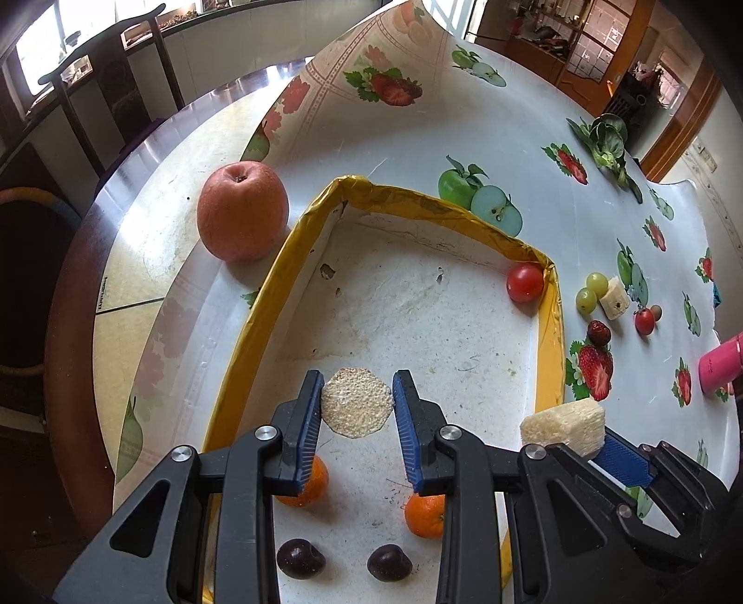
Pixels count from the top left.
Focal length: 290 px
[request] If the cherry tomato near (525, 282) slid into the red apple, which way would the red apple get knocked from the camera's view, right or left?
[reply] Left
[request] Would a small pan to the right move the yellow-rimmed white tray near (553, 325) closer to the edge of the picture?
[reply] No
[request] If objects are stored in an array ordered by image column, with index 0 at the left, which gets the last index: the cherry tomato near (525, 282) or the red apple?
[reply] The cherry tomato
